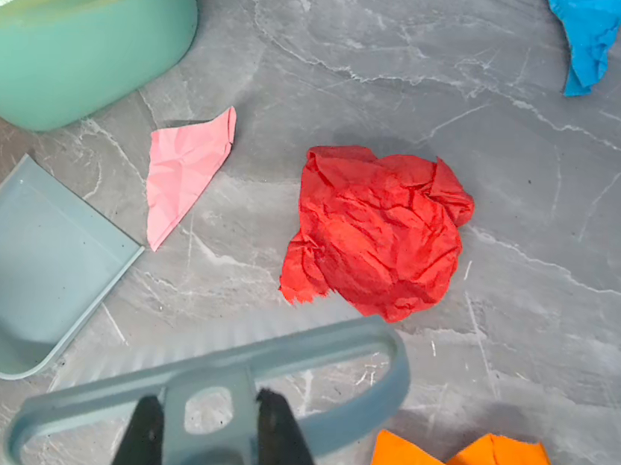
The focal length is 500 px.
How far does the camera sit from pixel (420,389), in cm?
31.6 centimeters

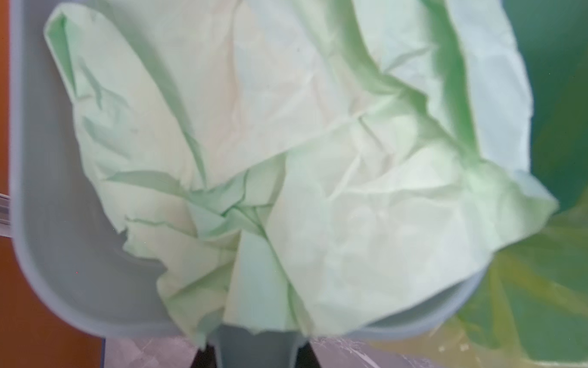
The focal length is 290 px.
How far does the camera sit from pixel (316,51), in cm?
6.9 centimeters

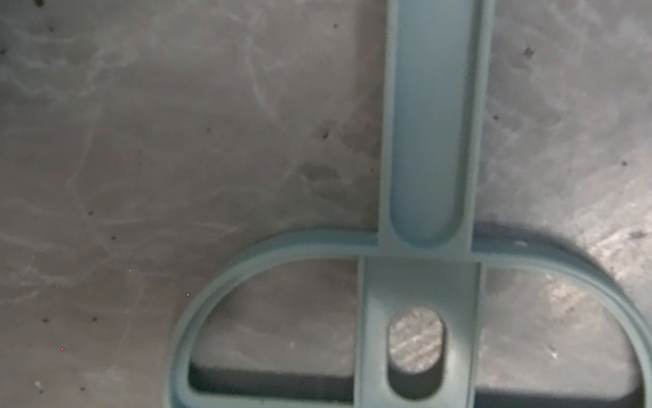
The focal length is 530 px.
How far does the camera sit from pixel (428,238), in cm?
10.9 centimeters

